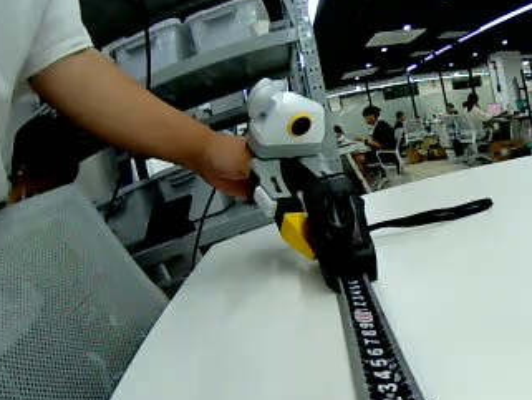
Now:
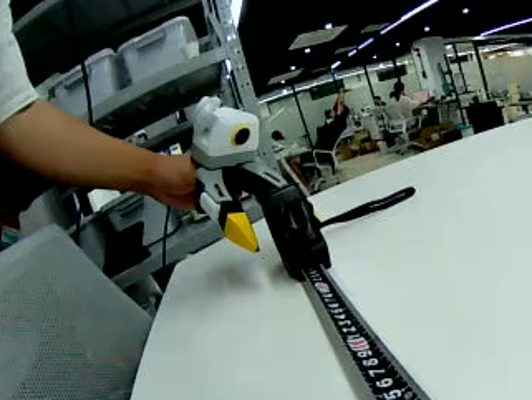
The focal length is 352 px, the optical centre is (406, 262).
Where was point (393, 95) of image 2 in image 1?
[466, 105]
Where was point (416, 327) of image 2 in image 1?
[471, 386]
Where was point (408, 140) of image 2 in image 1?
[477, 151]
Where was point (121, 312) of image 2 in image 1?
[134, 289]
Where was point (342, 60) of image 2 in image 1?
[417, 64]
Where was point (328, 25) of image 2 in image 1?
[407, 27]
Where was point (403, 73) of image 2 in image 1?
[478, 84]
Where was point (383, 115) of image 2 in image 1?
[455, 123]
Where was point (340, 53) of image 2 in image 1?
[416, 57]
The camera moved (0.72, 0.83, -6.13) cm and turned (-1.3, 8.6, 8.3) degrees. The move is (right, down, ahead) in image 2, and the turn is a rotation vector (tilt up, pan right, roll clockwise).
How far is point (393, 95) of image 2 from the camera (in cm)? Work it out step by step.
In image 1: (466, 105)
Lens distortion: too large to triangulate
Depth: about 544.1 cm
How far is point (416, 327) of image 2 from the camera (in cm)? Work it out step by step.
In image 1: (471, 386)
Lens distortion: too large to triangulate
Depth: about 21.3 cm
